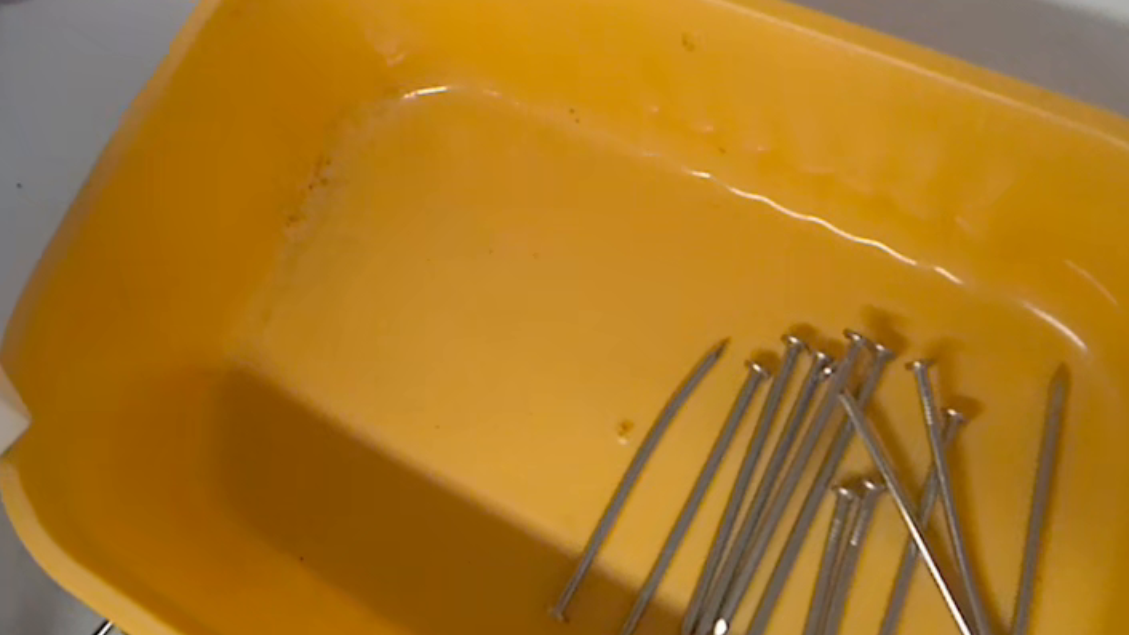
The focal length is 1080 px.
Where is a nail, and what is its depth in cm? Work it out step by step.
Pixel: (723, 341)
Endpoints: (551, 615), (713, 345)
Apparent size = √((713 − 551)² + (615 − 345)²) = 315 px
Real size ≈ 7.2 cm
Distance = focal length × real size / apparent size = 1080 × 7.2 / 315 = 24.7 cm
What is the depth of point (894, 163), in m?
0.243
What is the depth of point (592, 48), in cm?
26.4
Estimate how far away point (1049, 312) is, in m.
0.254
